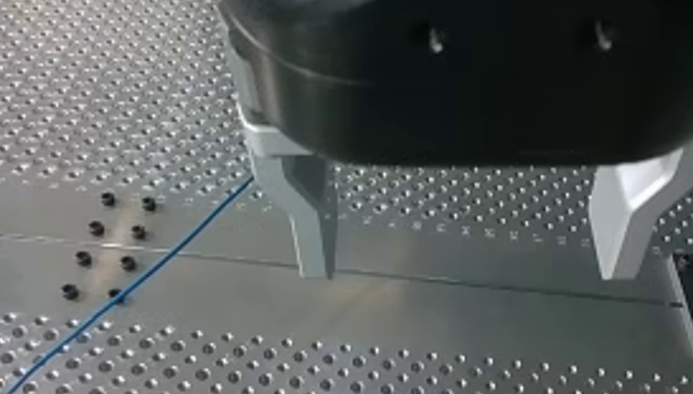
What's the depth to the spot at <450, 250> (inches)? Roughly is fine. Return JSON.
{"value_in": 24}

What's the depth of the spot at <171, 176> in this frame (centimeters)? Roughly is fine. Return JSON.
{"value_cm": 63}

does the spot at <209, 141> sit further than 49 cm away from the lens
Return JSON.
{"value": true}

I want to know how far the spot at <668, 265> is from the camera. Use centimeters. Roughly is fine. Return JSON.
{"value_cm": 60}

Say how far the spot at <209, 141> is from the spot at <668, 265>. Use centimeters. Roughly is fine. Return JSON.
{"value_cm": 39}

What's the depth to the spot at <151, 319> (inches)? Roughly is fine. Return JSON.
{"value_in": 21}

